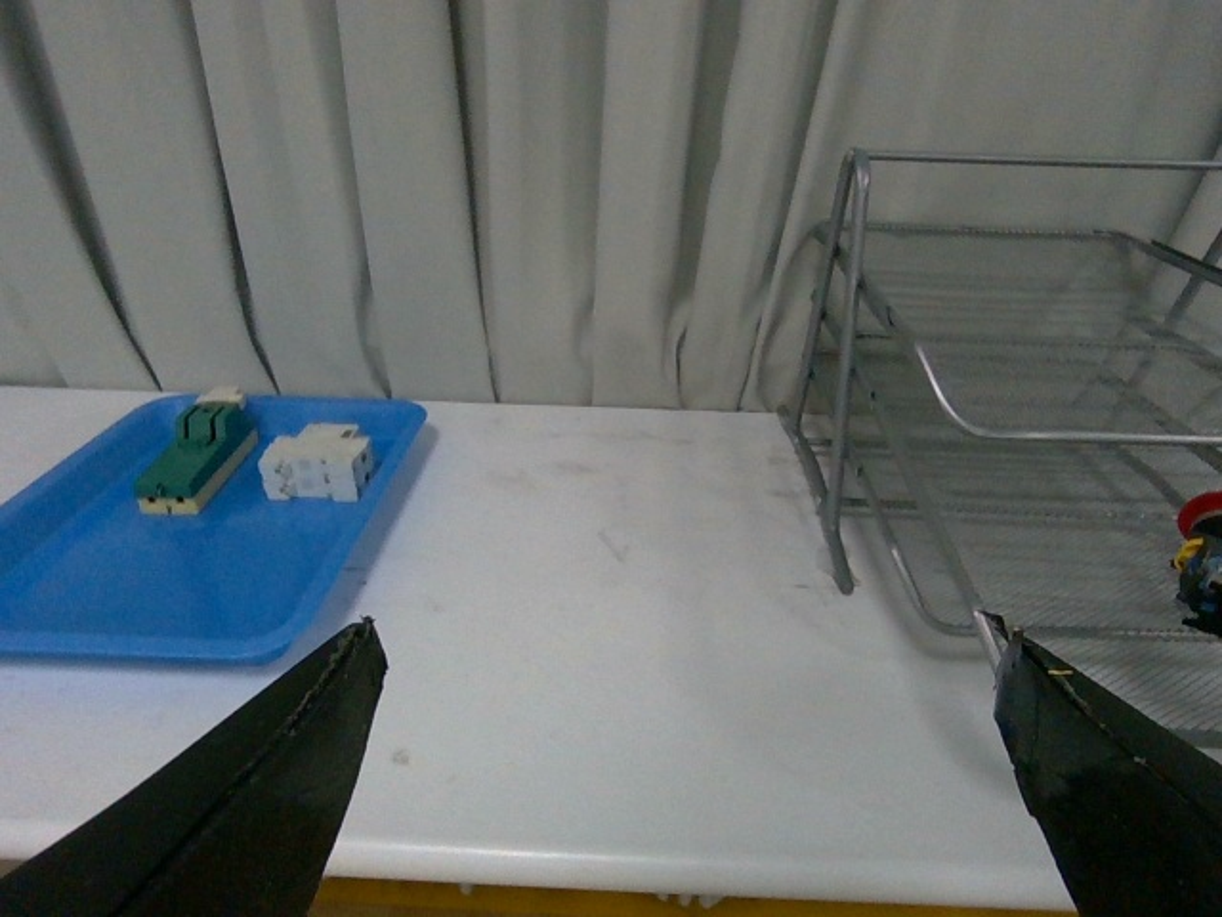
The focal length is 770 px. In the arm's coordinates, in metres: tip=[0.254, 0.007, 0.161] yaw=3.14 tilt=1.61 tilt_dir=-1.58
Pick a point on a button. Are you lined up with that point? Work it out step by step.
Button: pixel (1200, 514)
Going straight down, the gripper lands: below the picture
Offset right in the picture ≈ 0.308 m
Offset up in the picture ≈ 0.259 m
Picture right, in the arm's axes = (cos(yaw), sin(yaw)) = (cos(3.14), sin(3.14)) = (-1.000, 0.002)
Picture up, in the arm's axes = (-sin(yaw), cos(yaw)) = (-0.002, -1.000)
Move = offset right · picture right + offset up · picture up = 0.308 · (-1.000, 0.002) + 0.259 · (-0.002, -1.000) = (-0.309, -0.258) m
Target = tip + move = (0.254, 0.007) + (-0.309, -0.258) = (-0.055, -0.251) m
Distance to move = √((-0.309)² + (-0.258)²) = 0.403 m
Lined up (within 0.02 m)? 0.403 ≥ 0.02, so no
